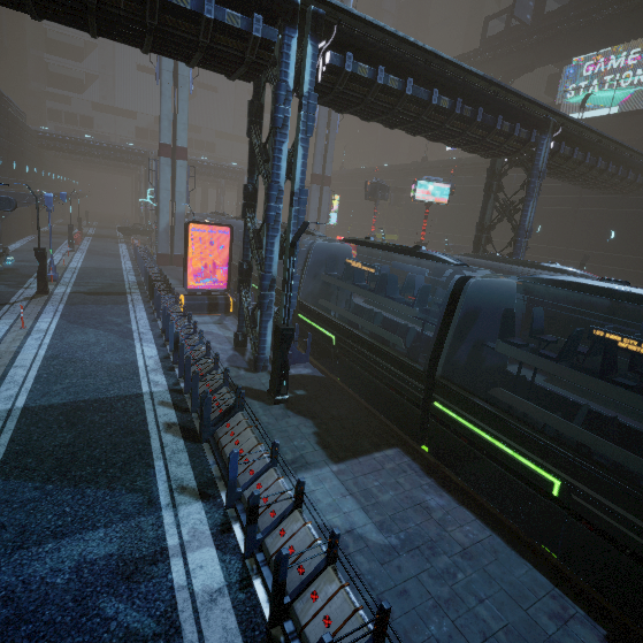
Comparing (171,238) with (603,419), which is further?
(171,238)

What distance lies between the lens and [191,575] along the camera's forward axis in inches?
244

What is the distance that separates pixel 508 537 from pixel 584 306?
27.2 meters

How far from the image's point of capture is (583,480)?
6.40 meters

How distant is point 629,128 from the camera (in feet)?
108

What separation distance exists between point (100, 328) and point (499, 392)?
52.5ft

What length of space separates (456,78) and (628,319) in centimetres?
1085

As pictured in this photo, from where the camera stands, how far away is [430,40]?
59.6 m

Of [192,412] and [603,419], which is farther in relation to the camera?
[192,412]

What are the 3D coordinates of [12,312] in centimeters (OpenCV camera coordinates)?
(-1388, -46, 1730)

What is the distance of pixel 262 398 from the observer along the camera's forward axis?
12.0 metres

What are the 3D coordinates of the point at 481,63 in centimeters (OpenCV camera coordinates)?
(1645, -2647, 3578)

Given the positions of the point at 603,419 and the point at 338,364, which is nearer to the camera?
the point at 603,419

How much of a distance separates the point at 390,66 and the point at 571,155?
12.7 metres

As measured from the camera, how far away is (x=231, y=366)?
46.3 feet

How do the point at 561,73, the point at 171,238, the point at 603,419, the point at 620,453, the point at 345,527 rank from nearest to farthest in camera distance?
the point at 620,453
the point at 345,527
the point at 603,419
the point at 171,238
the point at 561,73

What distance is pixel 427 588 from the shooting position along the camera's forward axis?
629 cm

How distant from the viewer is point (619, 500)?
5939mm

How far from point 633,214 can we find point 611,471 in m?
25.8

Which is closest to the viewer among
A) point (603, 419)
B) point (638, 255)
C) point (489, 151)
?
point (603, 419)

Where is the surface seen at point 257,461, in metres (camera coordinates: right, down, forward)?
(-1.34, 2.95, 8.02)

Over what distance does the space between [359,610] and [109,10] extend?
13949 millimetres

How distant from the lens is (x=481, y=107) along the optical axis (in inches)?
587
